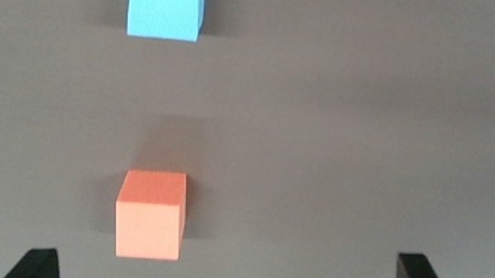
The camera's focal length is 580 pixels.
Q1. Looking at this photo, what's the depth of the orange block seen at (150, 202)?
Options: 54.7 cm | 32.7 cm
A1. 54.7 cm

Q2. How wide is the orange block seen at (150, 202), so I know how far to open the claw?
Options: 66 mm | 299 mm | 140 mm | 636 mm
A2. 66 mm

